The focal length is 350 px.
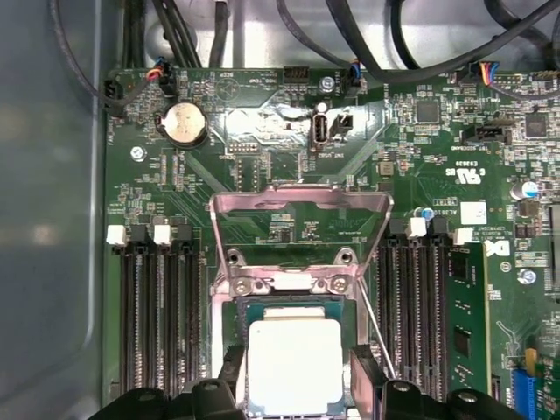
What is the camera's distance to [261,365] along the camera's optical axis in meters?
0.16

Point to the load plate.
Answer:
[299,199]

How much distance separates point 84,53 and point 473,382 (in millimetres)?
227

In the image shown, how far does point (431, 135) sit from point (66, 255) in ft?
0.59

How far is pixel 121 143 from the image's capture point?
0.17m

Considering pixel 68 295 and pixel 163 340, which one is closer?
pixel 68 295

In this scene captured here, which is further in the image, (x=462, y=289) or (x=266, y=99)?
(x=266, y=99)

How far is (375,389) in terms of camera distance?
0.355ft

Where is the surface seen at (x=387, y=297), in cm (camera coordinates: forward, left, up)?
(17.1, -5.3, -4.1)

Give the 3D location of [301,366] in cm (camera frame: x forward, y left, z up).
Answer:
(15.9, -1.0, -7.0)

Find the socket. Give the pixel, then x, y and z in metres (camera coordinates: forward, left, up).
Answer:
[289, 283], at (0.165, -0.005, -0.033)

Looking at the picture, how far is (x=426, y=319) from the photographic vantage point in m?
0.17

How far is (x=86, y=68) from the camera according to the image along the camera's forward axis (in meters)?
0.16

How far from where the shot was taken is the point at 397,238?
0.17 meters

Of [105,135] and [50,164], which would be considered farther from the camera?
[105,135]

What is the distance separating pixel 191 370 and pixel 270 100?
0.14 m

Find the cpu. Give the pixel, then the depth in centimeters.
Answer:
(295, 359), 15.9 centimeters

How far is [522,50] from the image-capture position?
0.19 m

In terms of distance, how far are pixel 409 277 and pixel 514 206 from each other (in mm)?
69

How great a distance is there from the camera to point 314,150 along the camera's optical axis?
0.576 feet
